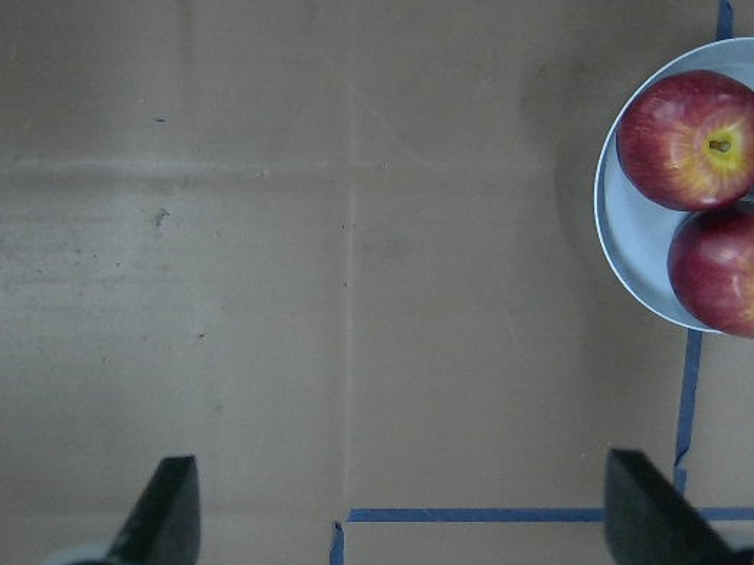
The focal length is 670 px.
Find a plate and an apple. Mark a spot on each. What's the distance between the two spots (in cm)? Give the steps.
Plate: at (635, 227), depth: about 42.1 cm
Apple: at (695, 135), depth: about 35.1 cm
Gap across the image: about 4.9 cm
Depth gap = 42.1 - 35.1 = 7.0 cm
Straight-line distance = sqrt(gap across the image^2 + depth gap^2) = sqrt(4.9^2 + 7.0^2) = 8.5 cm
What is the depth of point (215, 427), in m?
0.444
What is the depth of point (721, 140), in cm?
35.2
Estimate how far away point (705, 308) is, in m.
0.387
